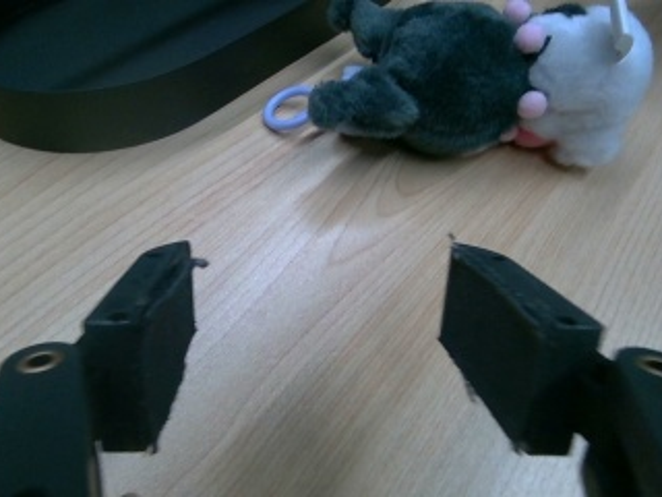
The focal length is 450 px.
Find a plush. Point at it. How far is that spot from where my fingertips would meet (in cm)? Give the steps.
Where the fingertips would meet: pixel (315, 278), depth ≈ 11.4 cm
Plush: pixel (483, 77), depth ≈ 16.3 cm
Forward = object depth - fingertip depth = 16.3 - 11.4 = 4.9 cm
Right of the fingertips ≈ 6.5 cm
Down from the fingertips ≈ -7.0 cm
Straight-line distance = √(forward² + right² + down²) = √(4.9² + 6.5² + (-7.0)²) = 10.7 cm
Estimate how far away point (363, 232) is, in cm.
17.1
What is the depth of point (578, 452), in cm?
11.8
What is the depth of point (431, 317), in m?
0.151
